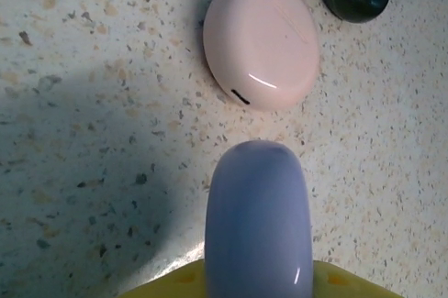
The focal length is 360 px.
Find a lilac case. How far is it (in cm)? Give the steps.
Position in the image: (259, 248)
Opposite edges: (204, 252), (311, 252)
Apparent size = 311 - 204 = 107 px
Physical size ~ 1.9 cm
Depth = focal length * physical size / apparent size = 360 * 1.9 / 107 = 6.4 cm
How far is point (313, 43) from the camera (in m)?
0.138
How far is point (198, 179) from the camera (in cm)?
12.3
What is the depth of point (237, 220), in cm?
6.0
